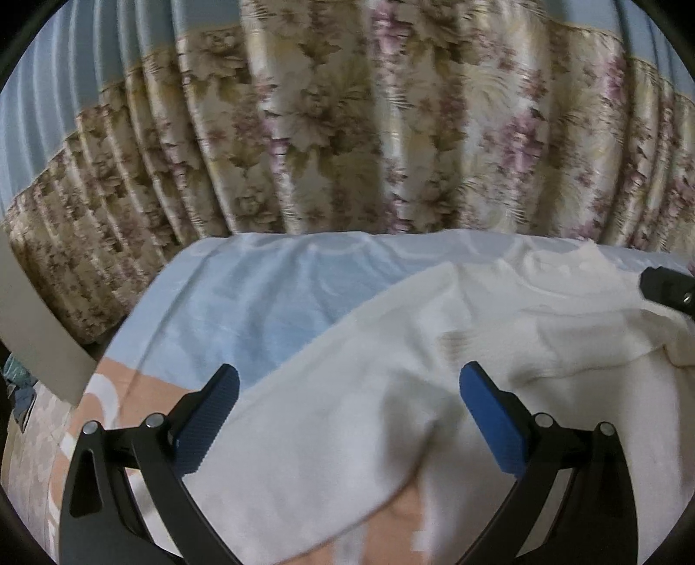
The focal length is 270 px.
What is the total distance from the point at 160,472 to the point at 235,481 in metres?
0.132

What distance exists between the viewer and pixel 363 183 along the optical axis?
54.8cm

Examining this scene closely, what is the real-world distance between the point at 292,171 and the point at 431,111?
0.270 meters

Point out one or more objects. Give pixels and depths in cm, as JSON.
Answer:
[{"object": "bed sheet", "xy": [260, 304], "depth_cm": 25.9}, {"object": "white garment", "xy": [391, 391], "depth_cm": 18.1}, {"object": "flowered curtain", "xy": [347, 131], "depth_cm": 47.4}]

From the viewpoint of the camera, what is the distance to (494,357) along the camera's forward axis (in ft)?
0.599

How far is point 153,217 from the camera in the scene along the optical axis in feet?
1.755

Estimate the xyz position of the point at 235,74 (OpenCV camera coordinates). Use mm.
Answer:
(-227, -427, 378)

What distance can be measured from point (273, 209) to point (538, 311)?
1.851 ft

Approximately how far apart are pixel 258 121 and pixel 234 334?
0.466 meters

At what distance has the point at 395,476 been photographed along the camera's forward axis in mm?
128

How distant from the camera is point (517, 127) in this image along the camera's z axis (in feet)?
1.045

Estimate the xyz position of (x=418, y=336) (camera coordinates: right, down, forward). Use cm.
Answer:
(5.7, 4.1, 20.7)

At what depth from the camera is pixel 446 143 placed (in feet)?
1.475

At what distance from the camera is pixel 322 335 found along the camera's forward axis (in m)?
0.220

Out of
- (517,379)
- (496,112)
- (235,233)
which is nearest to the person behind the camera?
(517,379)

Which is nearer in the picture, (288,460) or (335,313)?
(288,460)

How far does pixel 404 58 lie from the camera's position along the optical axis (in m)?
0.303

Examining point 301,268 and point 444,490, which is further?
point 301,268
